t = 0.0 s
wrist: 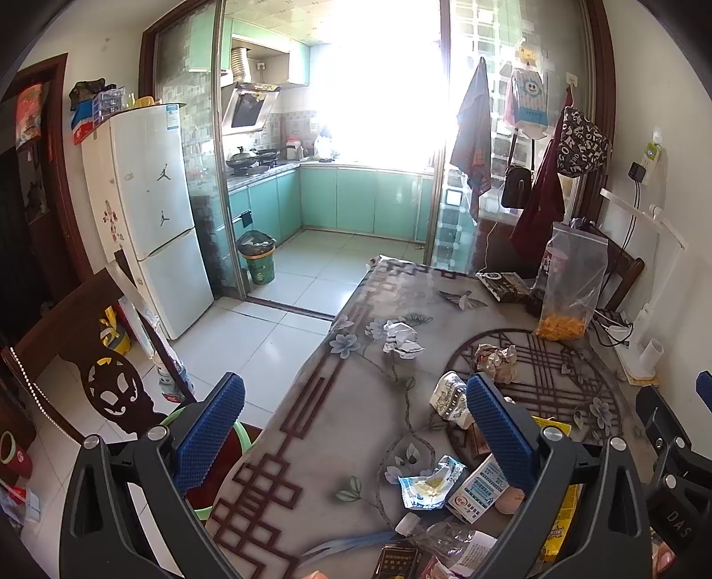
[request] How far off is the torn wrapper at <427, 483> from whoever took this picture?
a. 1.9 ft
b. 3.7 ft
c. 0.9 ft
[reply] c
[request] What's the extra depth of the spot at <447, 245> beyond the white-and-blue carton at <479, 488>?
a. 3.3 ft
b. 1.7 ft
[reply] a
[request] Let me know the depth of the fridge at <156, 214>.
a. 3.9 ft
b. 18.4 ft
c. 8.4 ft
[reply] a
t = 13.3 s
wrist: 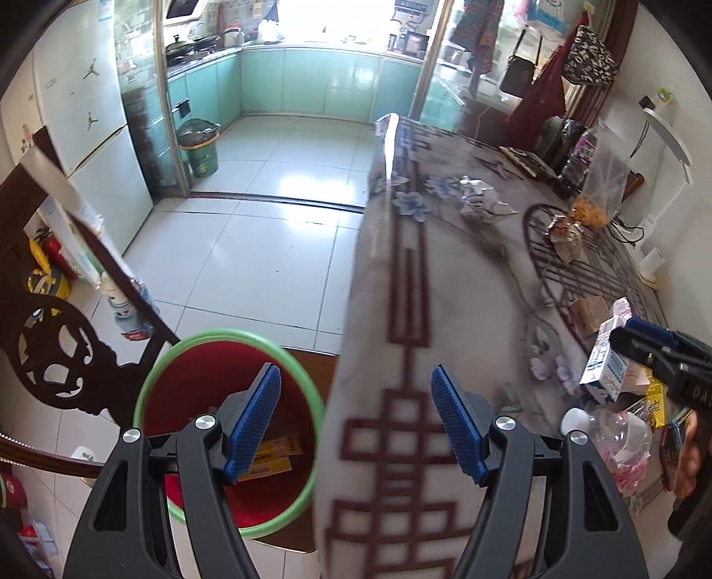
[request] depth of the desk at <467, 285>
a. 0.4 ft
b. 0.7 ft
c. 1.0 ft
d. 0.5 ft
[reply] c
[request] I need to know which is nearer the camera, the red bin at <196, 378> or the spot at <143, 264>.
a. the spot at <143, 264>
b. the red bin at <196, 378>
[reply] b
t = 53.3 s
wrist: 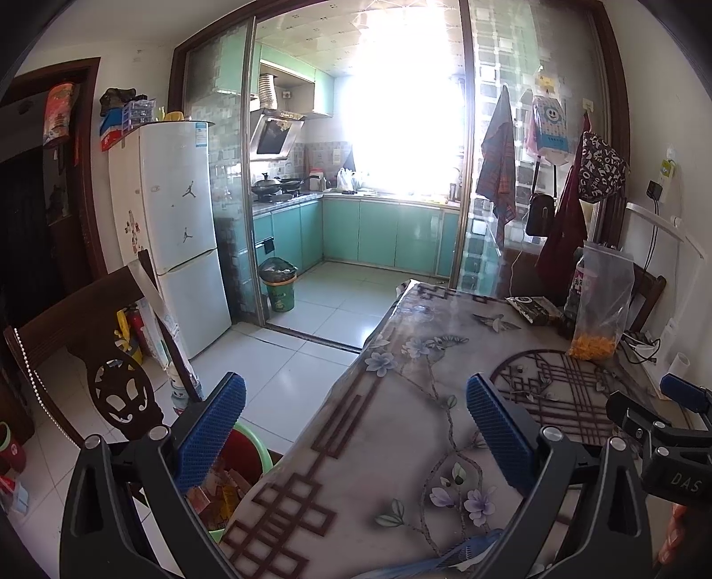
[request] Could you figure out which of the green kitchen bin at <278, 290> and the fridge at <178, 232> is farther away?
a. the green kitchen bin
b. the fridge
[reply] a
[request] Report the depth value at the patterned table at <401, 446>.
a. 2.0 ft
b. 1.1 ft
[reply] b
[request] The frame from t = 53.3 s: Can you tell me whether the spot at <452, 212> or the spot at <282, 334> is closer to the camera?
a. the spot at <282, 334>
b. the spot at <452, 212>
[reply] a
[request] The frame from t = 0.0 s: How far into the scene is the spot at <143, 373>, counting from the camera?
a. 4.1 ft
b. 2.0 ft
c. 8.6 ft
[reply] a
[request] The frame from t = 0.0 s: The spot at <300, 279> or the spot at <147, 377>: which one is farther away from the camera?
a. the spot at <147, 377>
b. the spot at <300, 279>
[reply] b
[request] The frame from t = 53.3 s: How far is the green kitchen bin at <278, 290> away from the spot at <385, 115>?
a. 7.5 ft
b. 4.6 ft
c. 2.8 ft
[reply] a
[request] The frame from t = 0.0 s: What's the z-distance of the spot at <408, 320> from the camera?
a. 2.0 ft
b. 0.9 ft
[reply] a
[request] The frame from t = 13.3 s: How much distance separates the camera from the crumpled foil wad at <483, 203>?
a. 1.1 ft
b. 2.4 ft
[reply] a
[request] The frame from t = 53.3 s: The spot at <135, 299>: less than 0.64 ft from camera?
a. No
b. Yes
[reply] a
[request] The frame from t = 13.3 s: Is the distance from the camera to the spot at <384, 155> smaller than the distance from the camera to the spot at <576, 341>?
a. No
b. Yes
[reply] a
